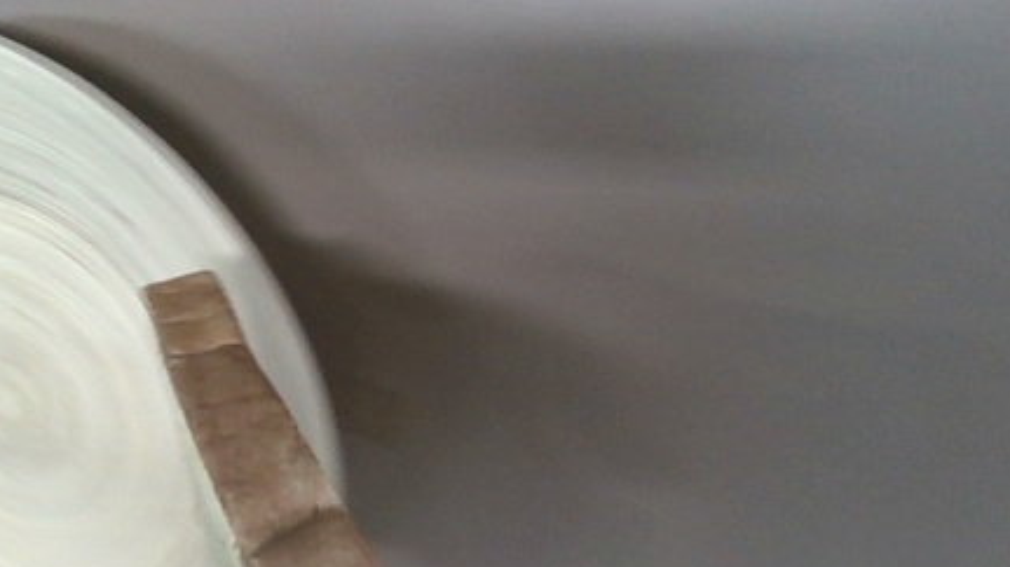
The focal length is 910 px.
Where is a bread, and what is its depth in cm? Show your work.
Location: (287, 551)
Edges: (232, 526), (336, 490)
Size in pixels = √((336 − 232)² + (526 − 490)²) = 110 px
Real size ≈ 1.8 cm
Distance = focal length × real size ÷ size in pixels = 910 × 1.8 ÷ 110 = 14.9 cm
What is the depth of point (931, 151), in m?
0.25
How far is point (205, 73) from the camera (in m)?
0.30
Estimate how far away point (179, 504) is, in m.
0.36
